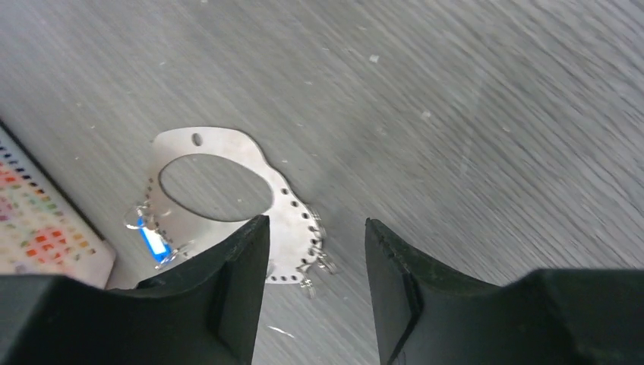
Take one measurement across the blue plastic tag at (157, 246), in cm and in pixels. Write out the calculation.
Real size: about 3.4 cm
Edge pixels: (143, 227), (165, 257)
Size in pixels = sqrt((165 - 143)^2 + (257 - 227)^2) = 37 px
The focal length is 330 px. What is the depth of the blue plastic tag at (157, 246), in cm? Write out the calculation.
Distance = focal length * real size / size in pixels = 330 * 3.4 / 37 = 30.3 cm
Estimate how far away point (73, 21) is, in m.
0.24
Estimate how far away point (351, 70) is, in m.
0.15
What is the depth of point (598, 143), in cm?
12.1
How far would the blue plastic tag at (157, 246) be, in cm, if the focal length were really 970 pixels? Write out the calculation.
Distance = focal length * real size / size in pixels = 970 * 3.4 / 37 = 89.1 cm
